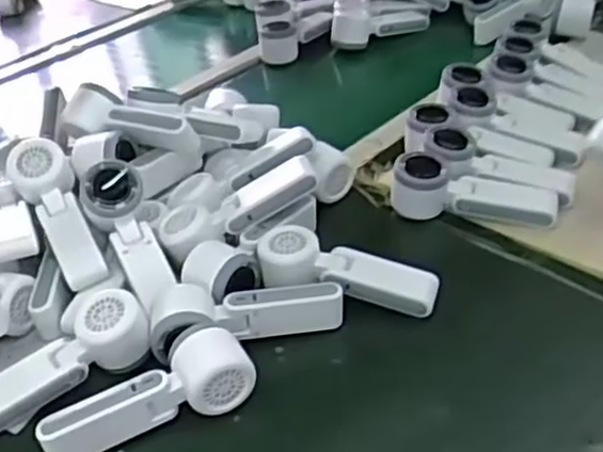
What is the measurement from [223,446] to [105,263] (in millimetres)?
218

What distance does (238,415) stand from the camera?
60.0cm

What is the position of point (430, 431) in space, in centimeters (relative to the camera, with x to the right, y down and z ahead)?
(9.8, 15.7, 57.2)

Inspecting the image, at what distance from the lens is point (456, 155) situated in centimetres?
79.3

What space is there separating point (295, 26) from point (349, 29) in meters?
0.092

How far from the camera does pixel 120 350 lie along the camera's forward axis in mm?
630

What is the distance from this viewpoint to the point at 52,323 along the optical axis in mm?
678

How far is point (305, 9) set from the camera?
4.017ft

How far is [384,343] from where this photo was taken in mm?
654

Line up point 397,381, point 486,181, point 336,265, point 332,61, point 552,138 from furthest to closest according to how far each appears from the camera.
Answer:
point 332,61 > point 552,138 > point 486,181 > point 336,265 > point 397,381

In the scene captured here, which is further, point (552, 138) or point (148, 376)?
point (552, 138)

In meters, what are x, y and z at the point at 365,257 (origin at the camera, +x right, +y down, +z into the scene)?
(0.060, 0.029, 0.696)

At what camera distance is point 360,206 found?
82.9cm

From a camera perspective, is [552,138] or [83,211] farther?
[552,138]

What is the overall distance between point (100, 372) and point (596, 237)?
486 millimetres

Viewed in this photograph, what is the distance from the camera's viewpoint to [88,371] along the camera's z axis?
62.4 cm

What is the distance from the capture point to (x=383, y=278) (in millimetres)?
685

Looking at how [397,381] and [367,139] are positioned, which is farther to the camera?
[367,139]

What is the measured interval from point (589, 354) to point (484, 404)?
90 millimetres

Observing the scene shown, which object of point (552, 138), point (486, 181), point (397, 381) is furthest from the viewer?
point (552, 138)

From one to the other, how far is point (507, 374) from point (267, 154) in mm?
334

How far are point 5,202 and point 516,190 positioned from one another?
0.528 metres

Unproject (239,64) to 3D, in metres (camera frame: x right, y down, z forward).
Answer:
(-0.099, -0.259, 1.193)
